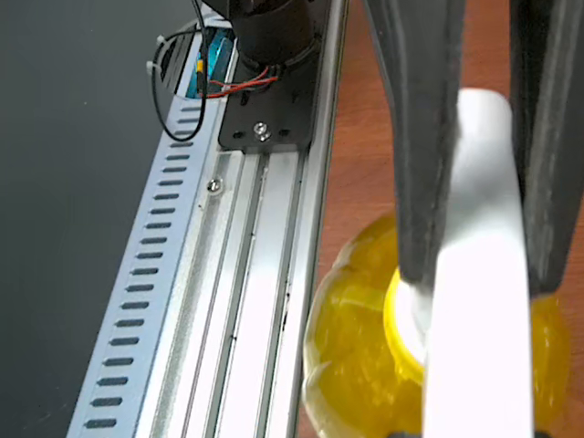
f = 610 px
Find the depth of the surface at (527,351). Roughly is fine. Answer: 9 cm
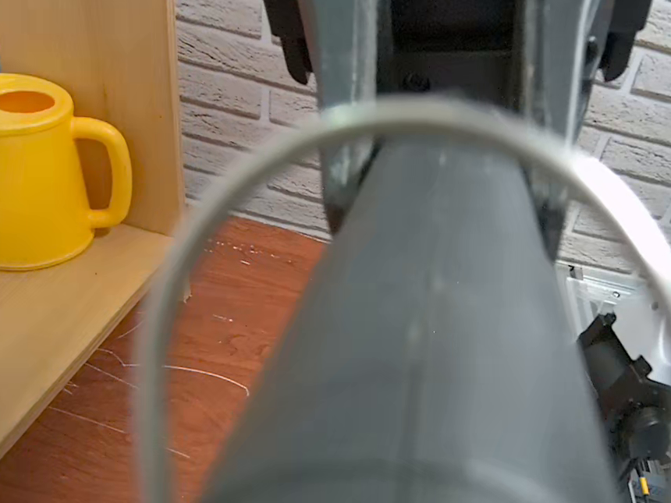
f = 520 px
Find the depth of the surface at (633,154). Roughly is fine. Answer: 57 cm
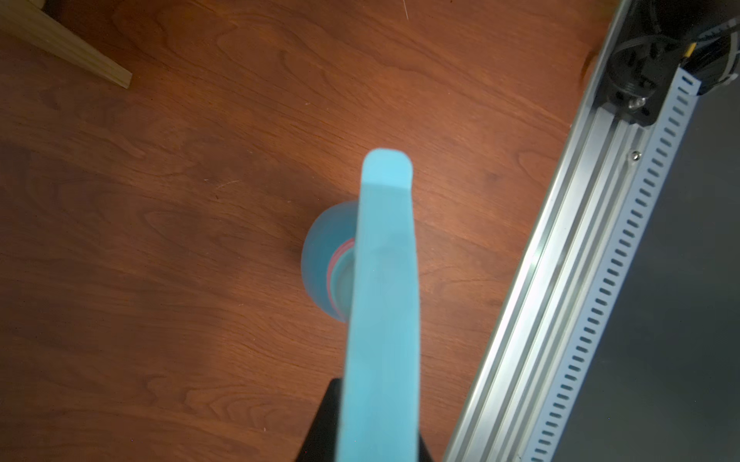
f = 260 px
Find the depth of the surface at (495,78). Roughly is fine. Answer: 26 cm
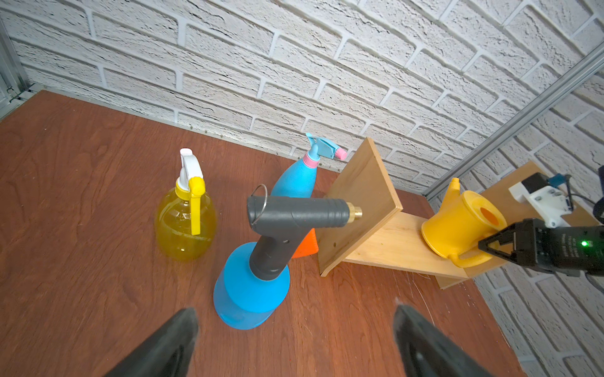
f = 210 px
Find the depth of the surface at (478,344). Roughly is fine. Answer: 49 cm
